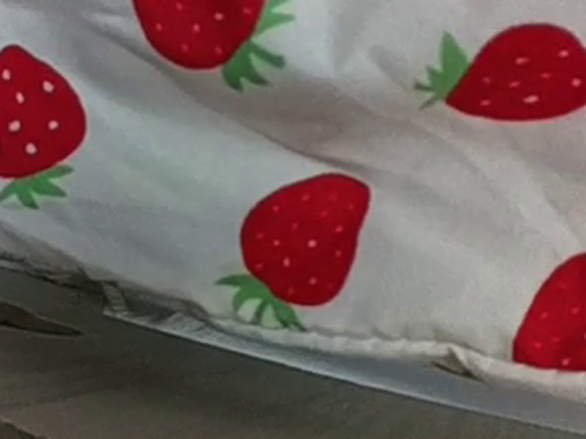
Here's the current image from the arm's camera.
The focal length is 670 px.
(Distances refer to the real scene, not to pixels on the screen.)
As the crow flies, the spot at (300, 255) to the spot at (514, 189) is 2.7 cm.
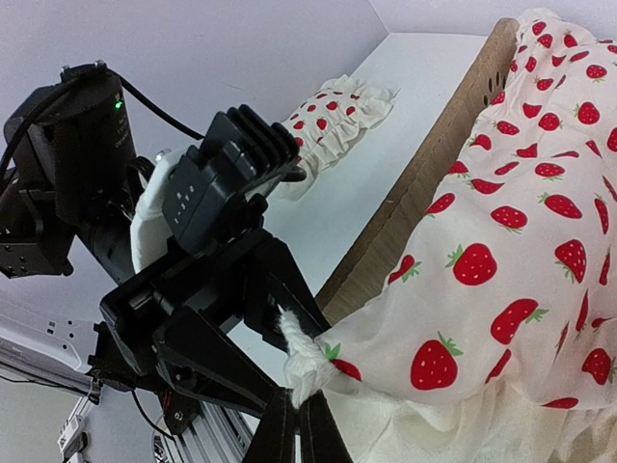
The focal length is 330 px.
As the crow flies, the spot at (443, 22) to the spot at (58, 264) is 69.8 cm.
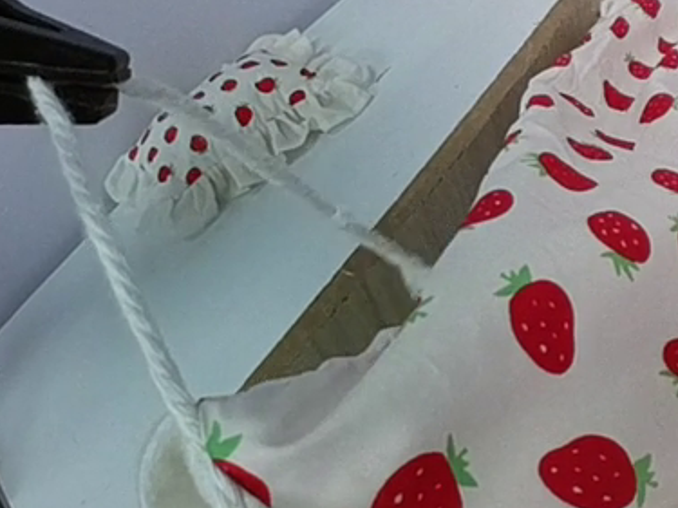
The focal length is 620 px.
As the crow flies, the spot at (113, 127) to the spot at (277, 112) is 18.3 cm.
